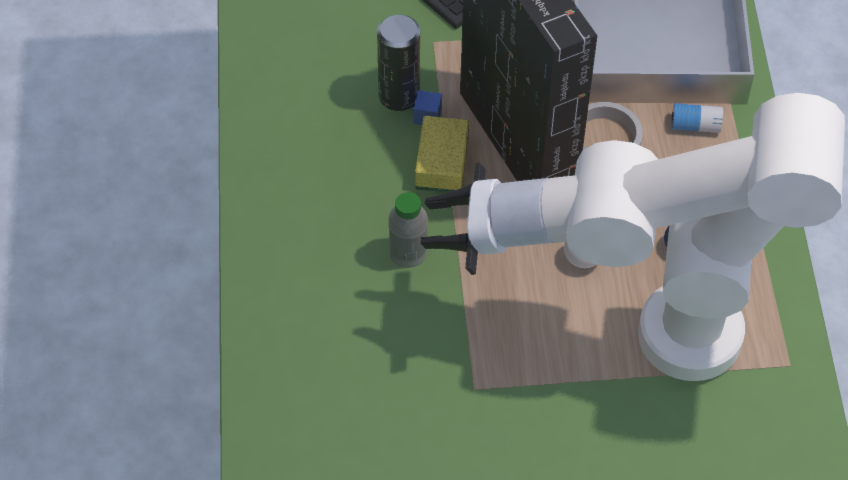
> Can you tell me whether the sponge at (441, 154) or point (80, 98) is closer to the camera?
sponge at (441, 154)
> depth from camera for point (250, 474)
[feet]
6.8
> Compute the depth of the box at (529, 81) in camera coordinates. [feet]
6.9
> Can you tell how far the battery at (697, 118) is from the camera (feet)?
7.6
> Does the block at (426, 106) lie farther from the camera than point (95, 229)? Reply YES or NO.
NO
> Would you say point (398, 237) sits under 10 ft away from the camera? Reply YES or NO.
YES
